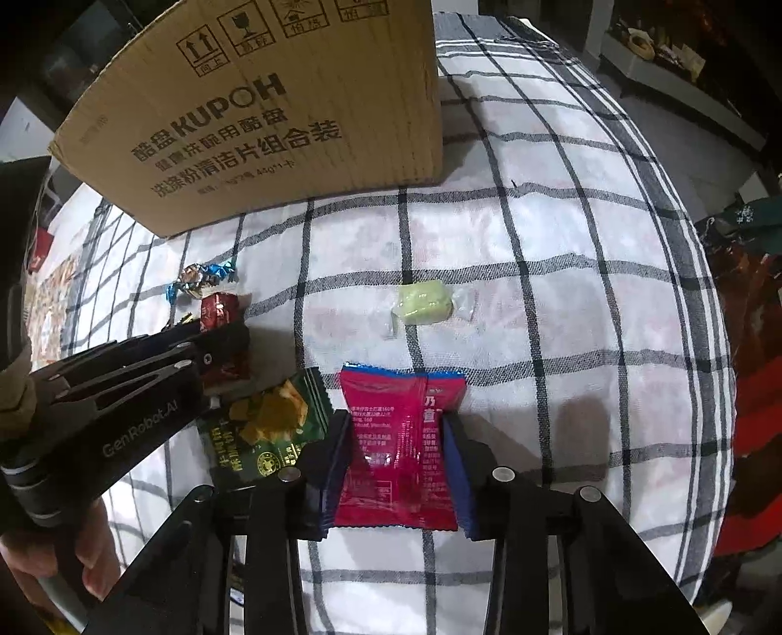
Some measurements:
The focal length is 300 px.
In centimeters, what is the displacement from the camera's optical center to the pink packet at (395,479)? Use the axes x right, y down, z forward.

[0.0, 5.8, 11.3]

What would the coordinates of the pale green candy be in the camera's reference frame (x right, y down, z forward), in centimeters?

[1.4, -1.6, 14.2]

